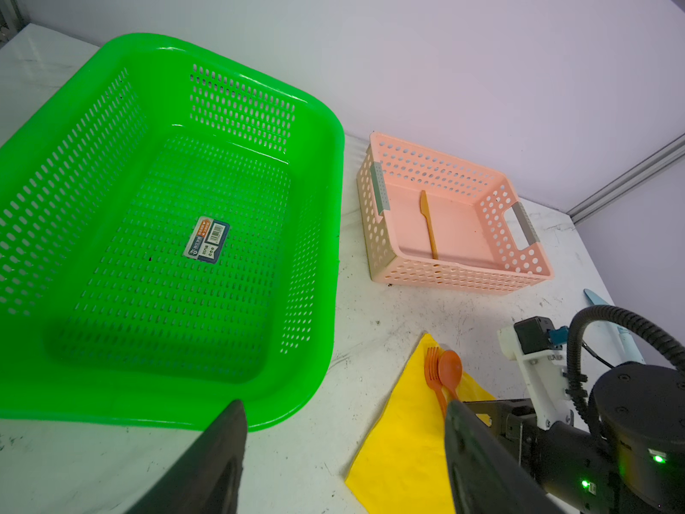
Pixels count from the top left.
- In terms of depth, which comes first from the camera: pixel (609,170) or pixel (168,125)?
= pixel (168,125)
- What's the straight distance from pixel (468,394) over to pixel (510,472), in centimetres? Number only.
= 35.7
- Q: distance between pixel (637,425) and pixel (168,125), in centimetres? Number only.
= 53.0
- How far off is pixel (192,305) from pixel (609,170), in centimetres? Number only.
= 91.2
- which one closer to camera, pixel (637,425) or pixel (510,472)?
= pixel (510,472)
- What depth does the camera see pixel (192,305) at, in centimetres? Number only.
= 30.4
- Work out how far pixel (527,132) is from the camera's viewpoint. (in centimetres) Number only.
= 58.8
